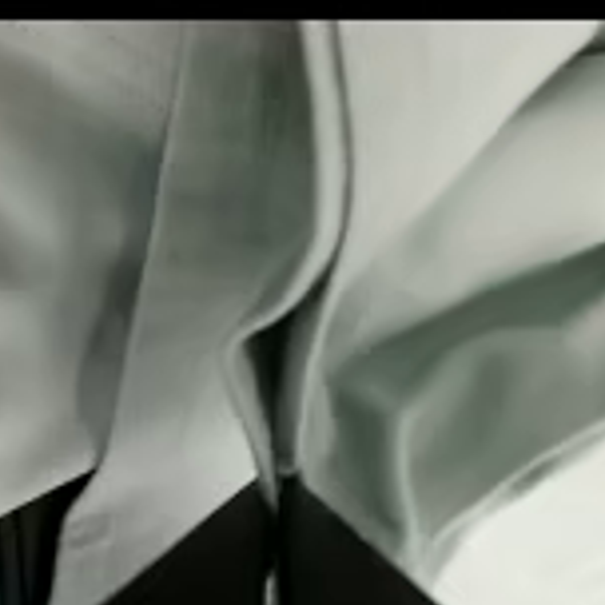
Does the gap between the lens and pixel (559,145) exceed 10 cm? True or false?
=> True.
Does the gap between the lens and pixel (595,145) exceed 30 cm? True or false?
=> False.
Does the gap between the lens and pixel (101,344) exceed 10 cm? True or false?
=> True.
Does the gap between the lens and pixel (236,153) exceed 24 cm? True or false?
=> False.
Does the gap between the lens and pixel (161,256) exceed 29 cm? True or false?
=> False.
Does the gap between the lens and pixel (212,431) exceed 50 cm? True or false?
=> False.
